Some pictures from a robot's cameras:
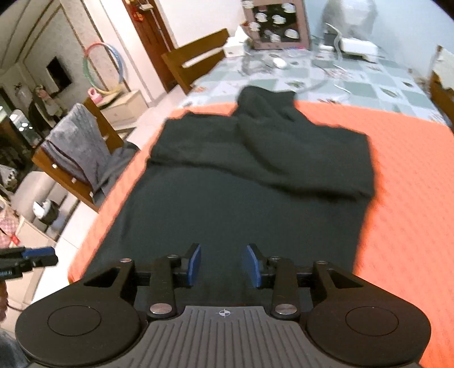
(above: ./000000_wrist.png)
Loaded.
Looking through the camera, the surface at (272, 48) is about 0.783 m away.
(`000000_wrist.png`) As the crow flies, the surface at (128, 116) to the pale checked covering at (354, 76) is 2.772 m.
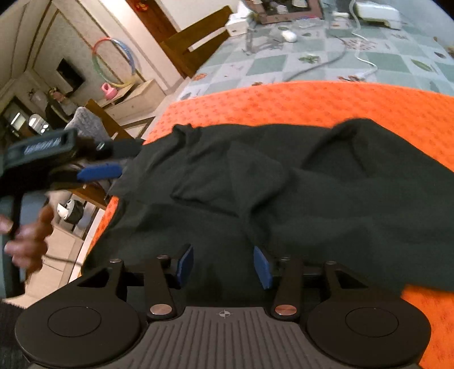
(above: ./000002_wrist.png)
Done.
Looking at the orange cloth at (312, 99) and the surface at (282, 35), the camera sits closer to the orange cloth at (312, 99).
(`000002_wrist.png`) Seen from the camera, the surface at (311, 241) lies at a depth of 0.188 m.
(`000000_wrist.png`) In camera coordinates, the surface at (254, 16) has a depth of 0.681 m.
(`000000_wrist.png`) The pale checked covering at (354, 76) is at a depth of 0.497 m.
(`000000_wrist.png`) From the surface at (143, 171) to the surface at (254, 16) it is 0.843 m.
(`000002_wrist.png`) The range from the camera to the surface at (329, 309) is 0.055 m.
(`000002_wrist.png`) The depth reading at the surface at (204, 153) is 0.316 m.
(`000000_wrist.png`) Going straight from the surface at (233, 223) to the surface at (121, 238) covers 0.205 m.
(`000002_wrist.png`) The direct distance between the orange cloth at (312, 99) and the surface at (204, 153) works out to 0.206 m.
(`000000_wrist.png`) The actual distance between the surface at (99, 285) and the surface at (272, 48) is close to 1.048 m.
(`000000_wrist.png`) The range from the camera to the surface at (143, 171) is 0.438 m.
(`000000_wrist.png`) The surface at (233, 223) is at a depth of 0.305 m.
